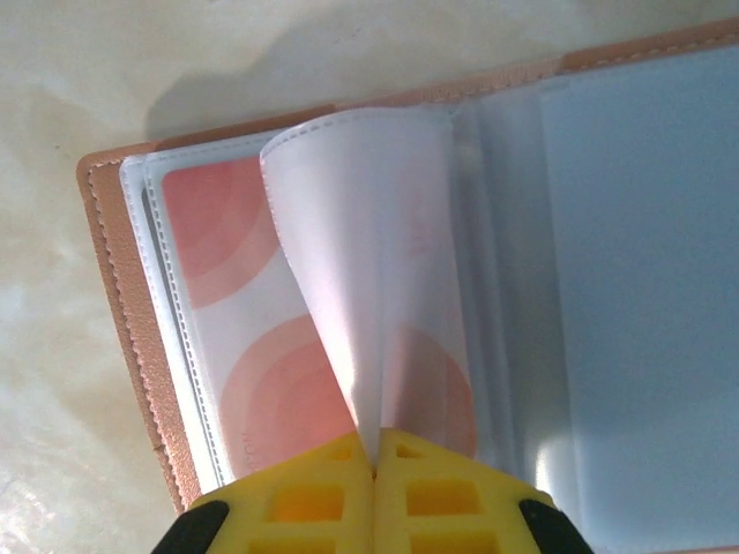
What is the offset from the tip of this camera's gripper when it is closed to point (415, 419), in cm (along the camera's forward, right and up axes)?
(0.0, 0.9, 0.7)

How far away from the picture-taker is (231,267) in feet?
0.326

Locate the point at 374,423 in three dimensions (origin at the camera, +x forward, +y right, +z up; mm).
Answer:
(85, 1, -27)

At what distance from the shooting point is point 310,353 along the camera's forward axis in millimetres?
101

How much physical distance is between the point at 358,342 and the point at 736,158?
8.2cm

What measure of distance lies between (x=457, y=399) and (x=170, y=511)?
0.263 feet

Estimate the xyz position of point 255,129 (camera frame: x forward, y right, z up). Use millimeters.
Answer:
(98, -25, 33)

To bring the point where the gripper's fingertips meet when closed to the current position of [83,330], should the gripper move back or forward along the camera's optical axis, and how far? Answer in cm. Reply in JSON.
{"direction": "forward", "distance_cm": 1.8}

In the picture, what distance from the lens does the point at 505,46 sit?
3.55 inches

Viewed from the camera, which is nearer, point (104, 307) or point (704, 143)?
point (704, 143)

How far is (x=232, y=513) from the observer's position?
0.061 metres

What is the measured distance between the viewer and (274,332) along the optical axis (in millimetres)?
101

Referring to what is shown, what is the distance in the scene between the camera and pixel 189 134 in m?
0.100

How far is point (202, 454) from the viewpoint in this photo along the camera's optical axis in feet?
0.363

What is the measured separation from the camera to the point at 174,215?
3.88 inches

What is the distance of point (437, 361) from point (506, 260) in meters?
0.026

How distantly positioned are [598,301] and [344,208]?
5.8 cm

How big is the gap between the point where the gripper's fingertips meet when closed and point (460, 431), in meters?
0.021

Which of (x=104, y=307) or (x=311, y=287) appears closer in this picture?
(x=311, y=287)

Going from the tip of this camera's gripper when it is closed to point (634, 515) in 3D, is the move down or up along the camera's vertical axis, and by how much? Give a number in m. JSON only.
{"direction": "down", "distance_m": 0.018}

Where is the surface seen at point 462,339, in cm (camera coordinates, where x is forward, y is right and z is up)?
(10.0, 2.0, -1.3)

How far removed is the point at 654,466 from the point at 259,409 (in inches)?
3.56

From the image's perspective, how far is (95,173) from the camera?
10.3 cm

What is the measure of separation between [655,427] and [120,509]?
0.133m
